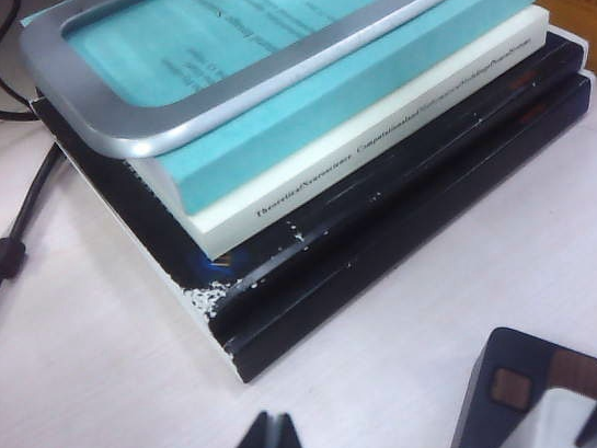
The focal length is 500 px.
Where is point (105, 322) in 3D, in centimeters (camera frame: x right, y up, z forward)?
(-10.4, -5.3, 27.7)

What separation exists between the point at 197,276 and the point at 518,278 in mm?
168

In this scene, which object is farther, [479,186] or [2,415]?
[479,186]

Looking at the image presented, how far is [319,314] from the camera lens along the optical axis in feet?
0.826

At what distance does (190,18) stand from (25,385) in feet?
0.695

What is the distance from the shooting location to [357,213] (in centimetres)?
24.9

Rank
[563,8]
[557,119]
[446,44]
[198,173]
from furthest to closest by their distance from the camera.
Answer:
[563,8] > [557,119] > [446,44] > [198,173]

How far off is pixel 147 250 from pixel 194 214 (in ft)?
0.123

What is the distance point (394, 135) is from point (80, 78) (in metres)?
0.159

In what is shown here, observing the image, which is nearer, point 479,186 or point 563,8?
point 479,186

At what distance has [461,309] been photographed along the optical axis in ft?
0.843

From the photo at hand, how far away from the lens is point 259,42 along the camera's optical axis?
258 millimetres

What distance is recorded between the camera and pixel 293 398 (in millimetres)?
239

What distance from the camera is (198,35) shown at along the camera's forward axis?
26.9cm

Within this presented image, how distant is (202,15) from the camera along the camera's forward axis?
0.924ft

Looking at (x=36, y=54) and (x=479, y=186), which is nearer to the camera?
(x=36, y=54)

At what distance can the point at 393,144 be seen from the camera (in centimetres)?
27.0

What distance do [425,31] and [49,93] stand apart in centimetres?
19.1

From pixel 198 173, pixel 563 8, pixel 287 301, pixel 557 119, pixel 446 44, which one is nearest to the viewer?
pixel 198 173

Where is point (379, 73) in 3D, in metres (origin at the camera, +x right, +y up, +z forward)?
(0.041, 0.076, 0.249)

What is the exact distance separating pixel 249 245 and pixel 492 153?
15.6 centimetres

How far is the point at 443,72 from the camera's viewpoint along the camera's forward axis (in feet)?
0.892

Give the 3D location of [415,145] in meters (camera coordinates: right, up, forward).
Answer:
(0.065, 0.044, 0.272)
